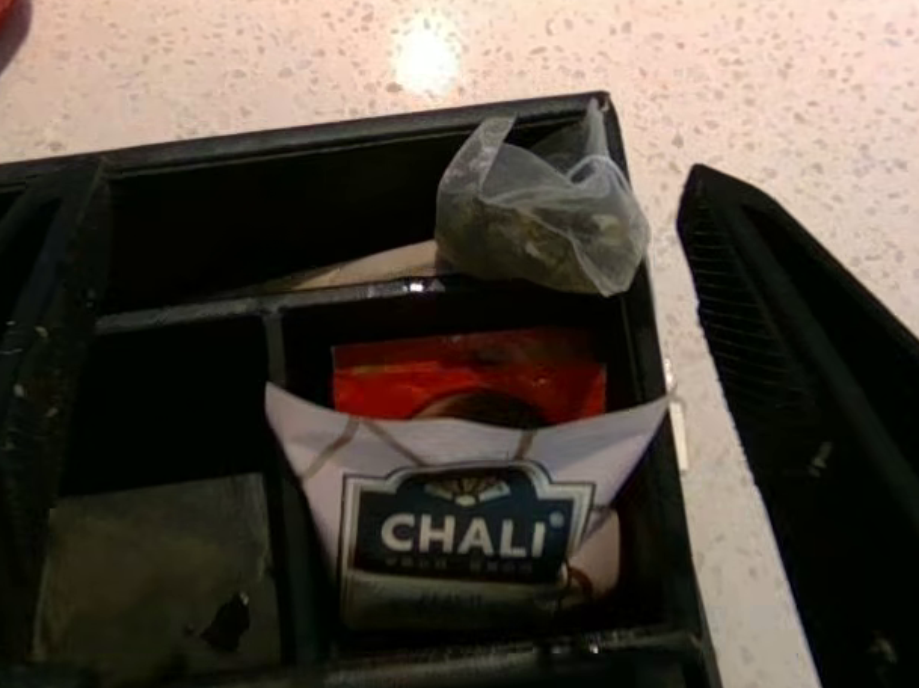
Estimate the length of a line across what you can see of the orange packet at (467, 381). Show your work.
Actual span ≈ 6.1 cm
Opposite edges: (330, 393), (605, 370)
Span in the image = √((605 - 330)² + (393 - 370)²) = 276 px
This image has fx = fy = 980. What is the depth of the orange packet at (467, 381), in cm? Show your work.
Distance from the camera = focal length × actual span / span in the image = 980 × 6.1 / 276 = 21.7 cm
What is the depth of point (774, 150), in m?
0.307
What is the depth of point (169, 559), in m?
0.267
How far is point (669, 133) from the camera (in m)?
0.310
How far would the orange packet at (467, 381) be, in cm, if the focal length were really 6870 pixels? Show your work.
Distance from the camera = focal length × actual span / span in the image = 6870 × 6.1 / 276 = 151.8 cm
